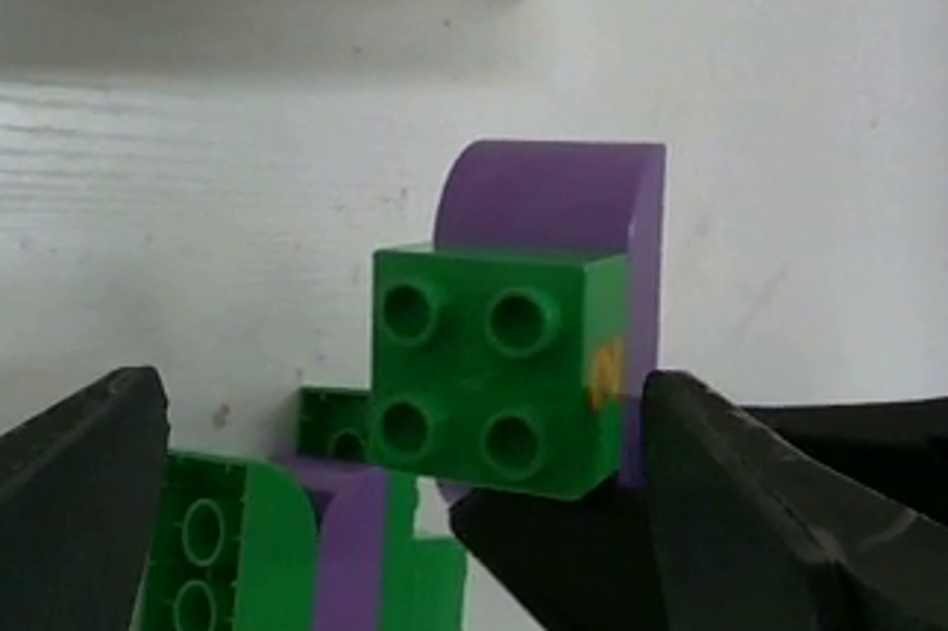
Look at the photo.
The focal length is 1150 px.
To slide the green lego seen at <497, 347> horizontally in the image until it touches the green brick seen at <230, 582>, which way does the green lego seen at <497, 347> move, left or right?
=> left
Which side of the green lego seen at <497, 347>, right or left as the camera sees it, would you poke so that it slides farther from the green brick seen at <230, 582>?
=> left
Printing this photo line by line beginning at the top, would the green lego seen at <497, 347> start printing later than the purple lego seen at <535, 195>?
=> yes
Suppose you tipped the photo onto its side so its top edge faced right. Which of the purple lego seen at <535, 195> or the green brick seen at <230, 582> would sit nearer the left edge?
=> the green brick
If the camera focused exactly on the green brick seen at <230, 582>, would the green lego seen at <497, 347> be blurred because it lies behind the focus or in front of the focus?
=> in front of the focus
